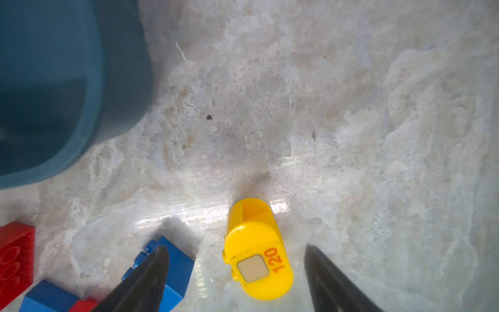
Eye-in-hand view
Is it wrong to say the rounded yellow brick at x=256, y=257 isn't to the left of the blue brick at x=181, y=270?
A: no B: yes
A

Would a small move of the gripper to the camera's left take it farther from the blue brick at x=181, y=270?
A: no B: yes
A

